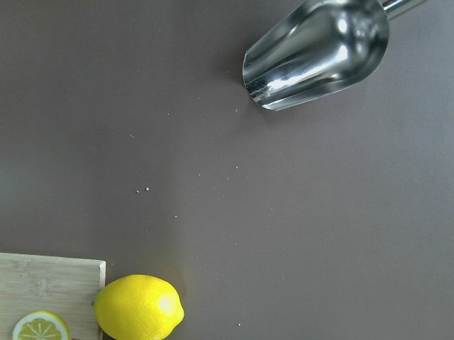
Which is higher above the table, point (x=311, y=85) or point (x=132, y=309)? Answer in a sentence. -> Point (x=132, y=309) is higher.
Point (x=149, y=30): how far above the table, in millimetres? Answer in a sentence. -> It's 0 mm up.
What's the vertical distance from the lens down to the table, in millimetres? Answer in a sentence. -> The camera is at 368 mm.
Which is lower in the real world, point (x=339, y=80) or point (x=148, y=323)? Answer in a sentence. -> Point (x=339, y=80) is lower.
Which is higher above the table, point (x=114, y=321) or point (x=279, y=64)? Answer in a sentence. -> Point (x=114, y=321) is higher.
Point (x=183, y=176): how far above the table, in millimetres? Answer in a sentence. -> It's 0 mm up.
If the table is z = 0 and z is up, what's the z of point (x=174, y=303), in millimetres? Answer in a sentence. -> It's 41 mm up.
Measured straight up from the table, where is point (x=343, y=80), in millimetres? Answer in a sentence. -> It's 29 mm up.
